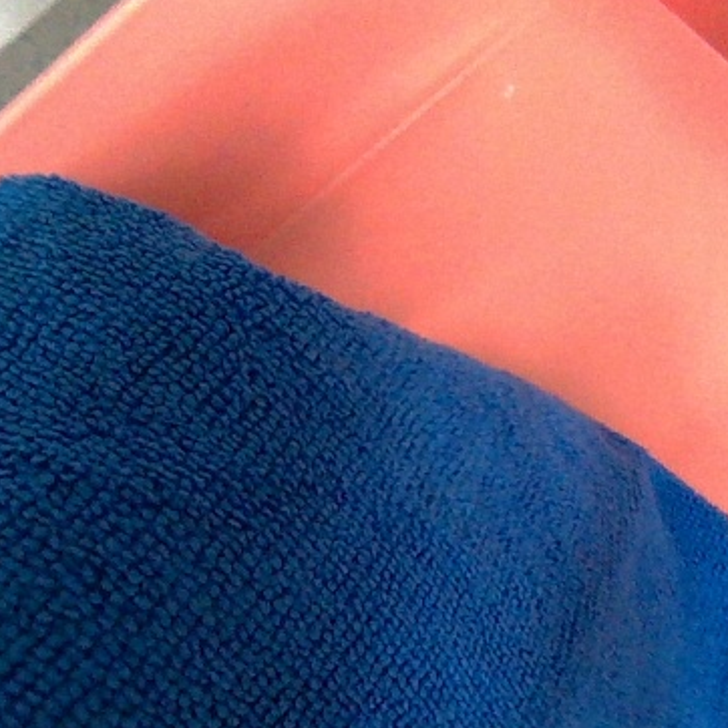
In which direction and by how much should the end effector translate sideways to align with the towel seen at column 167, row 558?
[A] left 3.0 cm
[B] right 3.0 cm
A
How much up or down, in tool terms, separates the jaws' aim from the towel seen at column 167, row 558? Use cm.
Up 1.6 cm.
